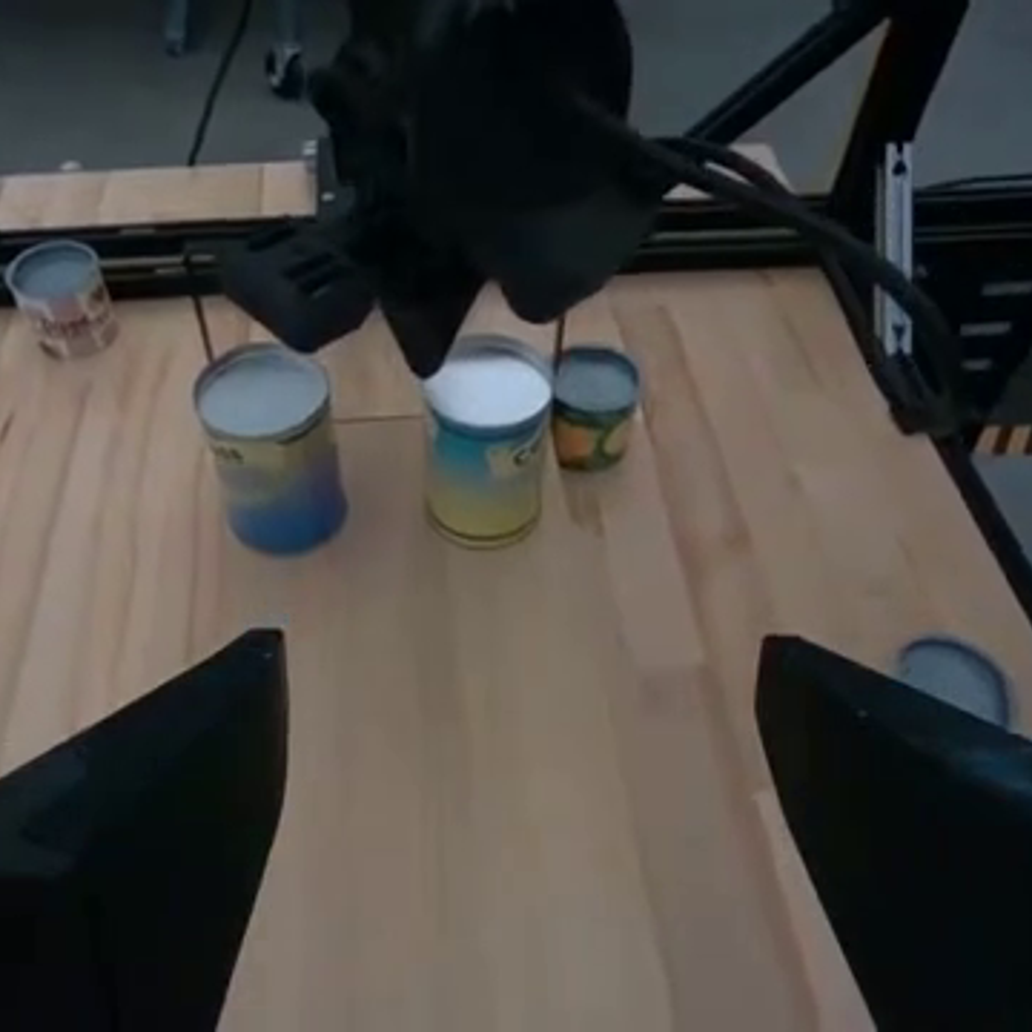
Input: Am I right that the small can at column 58, row 282 is wider than 3 centimeters? Format: JSON
Output: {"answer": true}
Input: How much distance separates the camera from the small can at column 58, row 282 (centimetres)? Roughly is fine. Format: JSON
Output: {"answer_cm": 67}
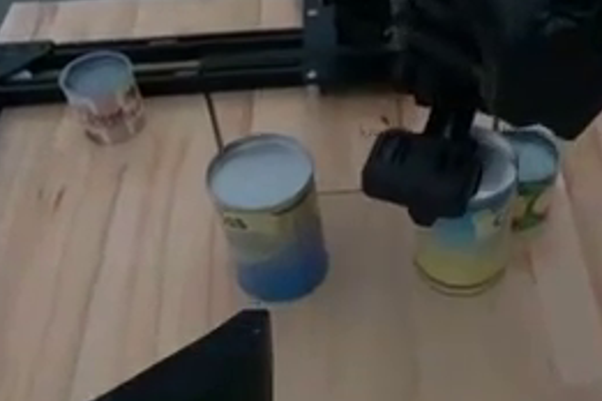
Input: How much distance separates the camera from the small can at column 98, row 79 (centimetres)? Roughly is fine. Format: JSON
Output: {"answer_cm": 69}
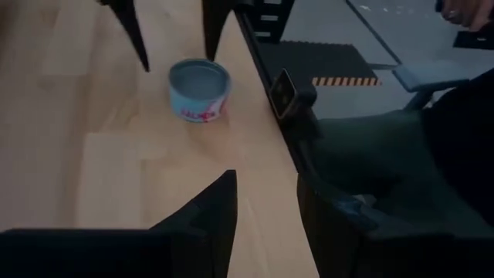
Input: How much distance separates the camera from the round silvery-topped can (centimetres)? Roughly is fine. Format: JSON
Output: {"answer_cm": 27}
